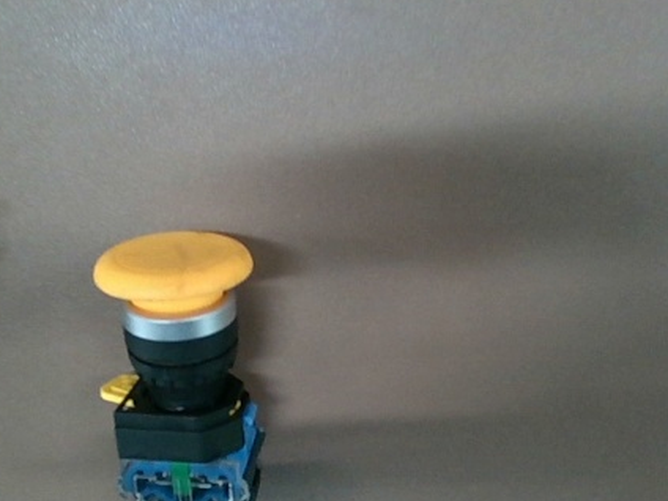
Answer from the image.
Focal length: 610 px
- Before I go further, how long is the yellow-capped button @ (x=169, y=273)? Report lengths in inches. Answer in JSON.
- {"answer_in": 1.5}
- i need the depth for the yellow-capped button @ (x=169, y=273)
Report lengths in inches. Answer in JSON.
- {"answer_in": 5.7}
